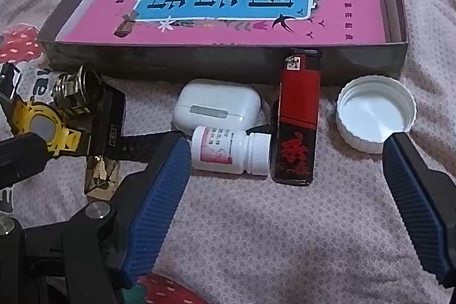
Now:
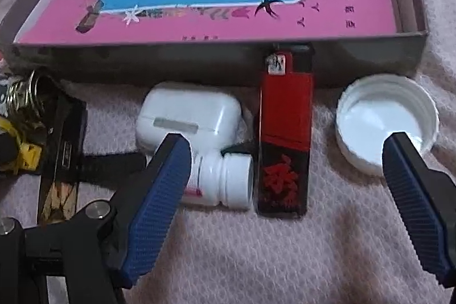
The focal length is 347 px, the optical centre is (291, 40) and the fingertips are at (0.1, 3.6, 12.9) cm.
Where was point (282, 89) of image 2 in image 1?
[297, 82]
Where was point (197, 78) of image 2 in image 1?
[225, 76]
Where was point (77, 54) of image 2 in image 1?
[118, 54]
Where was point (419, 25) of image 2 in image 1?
[403, 38]
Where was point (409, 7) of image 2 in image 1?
[396, 25]
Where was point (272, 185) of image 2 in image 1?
[287, 156]
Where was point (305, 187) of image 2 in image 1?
[312, 160]
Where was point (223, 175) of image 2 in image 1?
[249, 148]
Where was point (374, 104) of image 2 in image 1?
[366, 98]
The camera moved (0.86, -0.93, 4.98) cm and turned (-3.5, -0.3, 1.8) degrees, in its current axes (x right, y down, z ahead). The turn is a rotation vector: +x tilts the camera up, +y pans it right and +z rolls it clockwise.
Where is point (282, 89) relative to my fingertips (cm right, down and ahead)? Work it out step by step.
In image 1: (297, 82)
Lens distortion: small
With the camera's turn undone = (297, 82) rotated by (3.5, 0.3, -1.8) degrees = (300, 60)
Disparity in y = 60 − 89 = -29 px
Pixels from centre = 60 − 40 = 20 px
Depth = (focal length × move down − pixels from centre × move ahead) ÷ disparity = (347 × (-0.93) − 20 × 4.98) ÷ (-29) = (-322.71 − 99.6) ÷ (-29) = -422.31 ÷ (-29) = 14.6 cm
Right of the camera = (x − centre x) × depth ÷ focal length = (282 − 291) × 14.6 ÷ 347 = -0.4 cm
Down from the camera = (y − centre y) × depth ÷ focal length = (89 − 40) × 14.6 ÷ 347 = 2.1 cm
Offset = (right, down, depth) − fingertips = (-0.4, 2.1, 14.6) − (0.1, 3.6, 12.9) = (-0.5, -1.5, 1.7) cm
If I closed now, would that point be between the fingertips? no
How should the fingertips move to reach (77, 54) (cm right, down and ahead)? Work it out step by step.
In image 1: (118, 54)
Lens distortion: too large to triangulate
Estimated depth ≈ 17.3 cm
Right of the camera ≈ -12.4 cm
Down from the camera ≈ 0.8 cm
Offset = (right, down, depth) − fingertips = (-12.4, 0.8, 17.3) − (0.1, 3.6, 12.9) = (-12.5, -2.8, 4.4) cm
If I closed now, would that point be between the fingertips? no
